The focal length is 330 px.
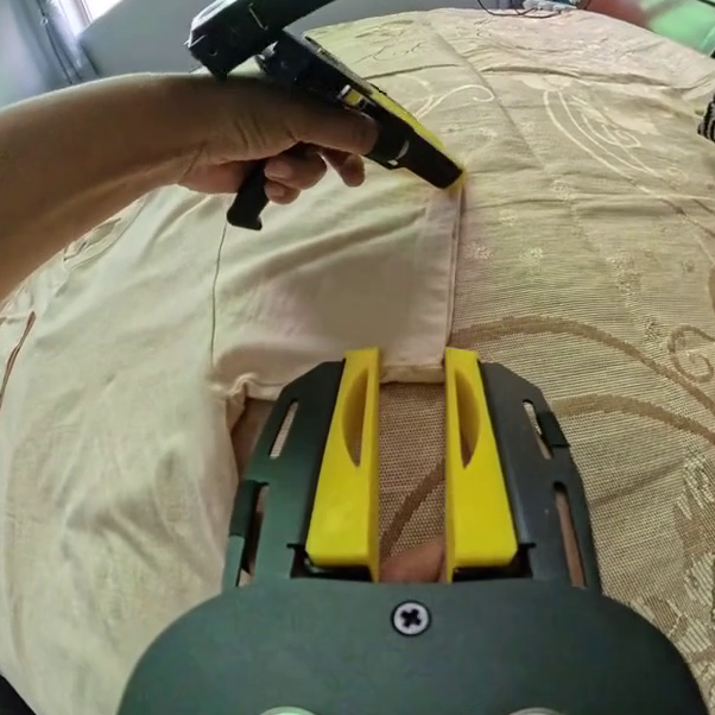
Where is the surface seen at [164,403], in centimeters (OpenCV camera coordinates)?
(-14.3, 3.1, 22.5)

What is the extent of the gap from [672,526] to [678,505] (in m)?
0.013

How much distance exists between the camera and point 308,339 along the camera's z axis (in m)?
0.225

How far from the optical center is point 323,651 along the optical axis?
4.1cm

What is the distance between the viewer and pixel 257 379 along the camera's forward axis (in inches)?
8.70

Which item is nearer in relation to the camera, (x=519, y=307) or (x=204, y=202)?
(x=519, y=307)

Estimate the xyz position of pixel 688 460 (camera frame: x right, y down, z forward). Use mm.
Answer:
(190, 60, 123)

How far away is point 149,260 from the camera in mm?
328

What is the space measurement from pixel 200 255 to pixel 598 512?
0.374m

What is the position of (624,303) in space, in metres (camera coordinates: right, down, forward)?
(0.184, -0.041, 0.181)

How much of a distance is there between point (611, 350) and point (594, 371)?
2.1 cm

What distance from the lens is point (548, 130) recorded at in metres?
0.302

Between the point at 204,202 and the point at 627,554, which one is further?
the point at 204,202

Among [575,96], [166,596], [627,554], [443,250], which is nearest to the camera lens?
[627,554]

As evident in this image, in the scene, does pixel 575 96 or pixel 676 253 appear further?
pixel 575 96

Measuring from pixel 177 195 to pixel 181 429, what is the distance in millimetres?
339

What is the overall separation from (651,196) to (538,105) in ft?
0.721

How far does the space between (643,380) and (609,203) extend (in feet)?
0.615

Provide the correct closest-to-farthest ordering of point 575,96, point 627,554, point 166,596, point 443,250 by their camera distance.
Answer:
point 627,554
point 166,596
point 443,250
point 575,96

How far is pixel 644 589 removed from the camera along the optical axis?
0.332ft

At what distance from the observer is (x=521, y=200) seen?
249mm

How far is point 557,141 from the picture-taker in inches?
11.37

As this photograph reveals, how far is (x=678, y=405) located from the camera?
0.139m
